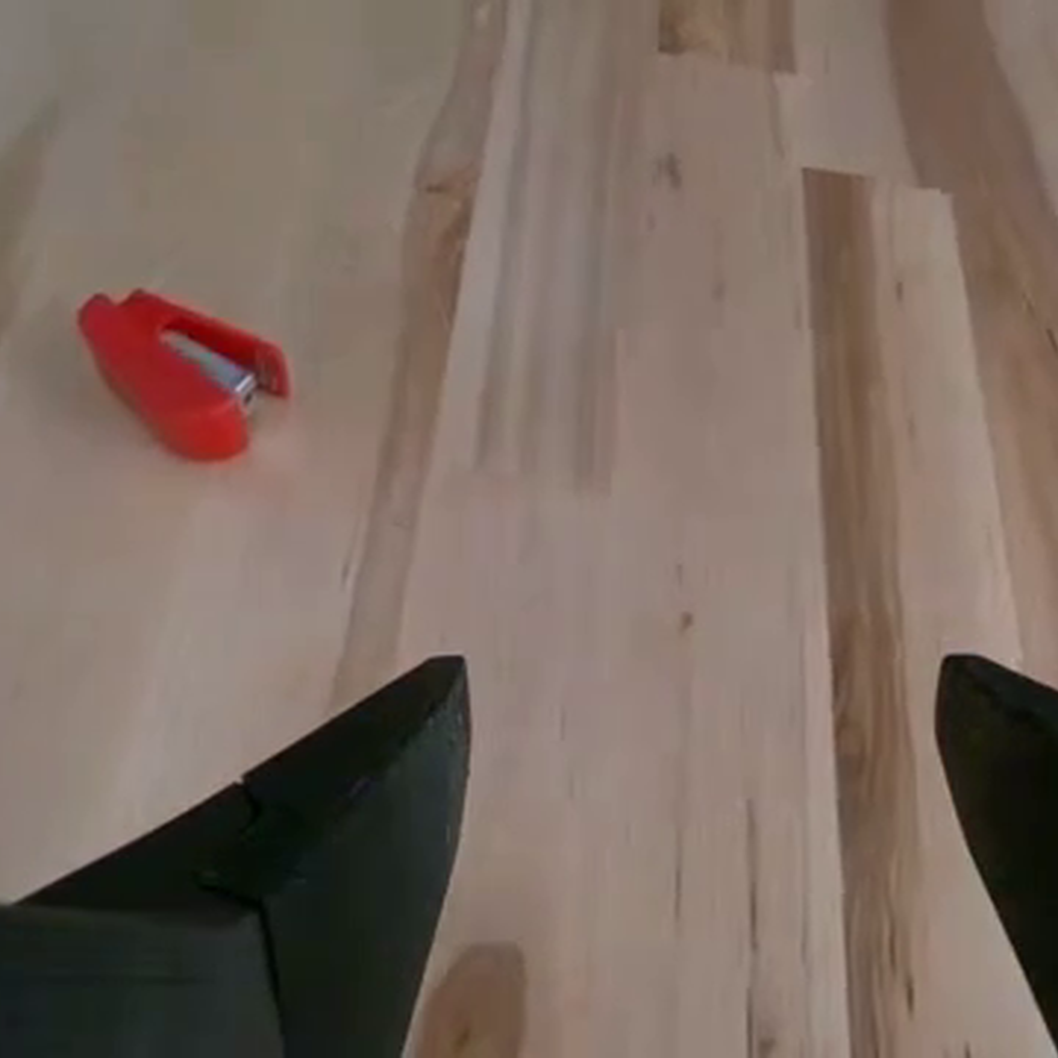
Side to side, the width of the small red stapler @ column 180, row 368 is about 3.5 cm.
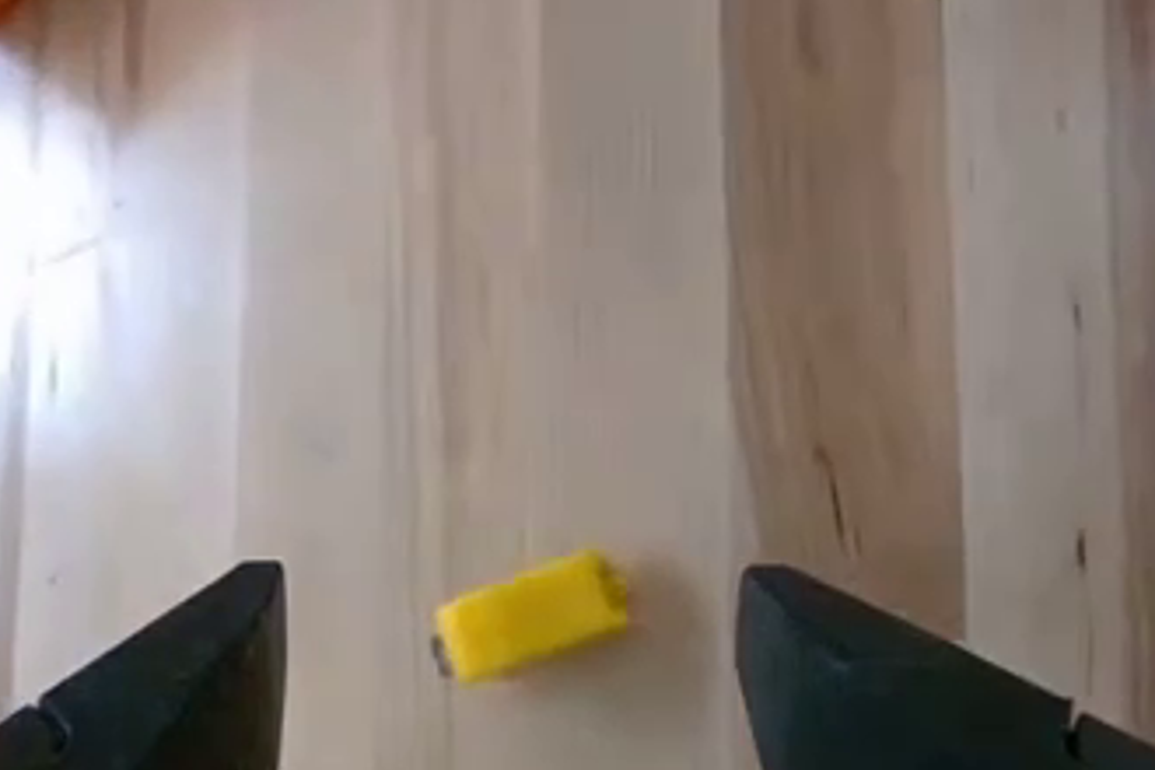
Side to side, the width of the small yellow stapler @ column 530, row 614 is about 1.9 cm.
